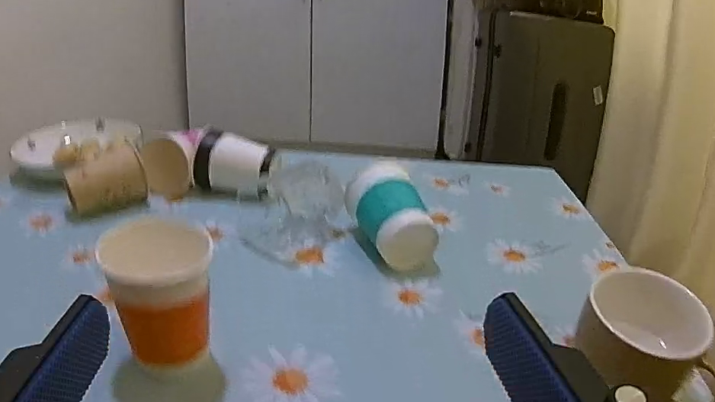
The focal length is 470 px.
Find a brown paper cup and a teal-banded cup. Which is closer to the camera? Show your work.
Brown paper cup: pixel (110, 179), depth ≈ 49.2 cm
Teal-banded cup: pixel (385, 204), depth ≈ 41.4 cm
Comparison: 41.4 < 49.2
Answer: teal-banded cup
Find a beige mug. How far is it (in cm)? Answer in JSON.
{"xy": [643, 331], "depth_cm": 26.2}
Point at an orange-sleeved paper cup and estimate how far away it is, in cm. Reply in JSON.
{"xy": [165, 324], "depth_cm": 26.2}
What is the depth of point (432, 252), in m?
0.41
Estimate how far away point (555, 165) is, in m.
1.22
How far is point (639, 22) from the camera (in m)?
0.96
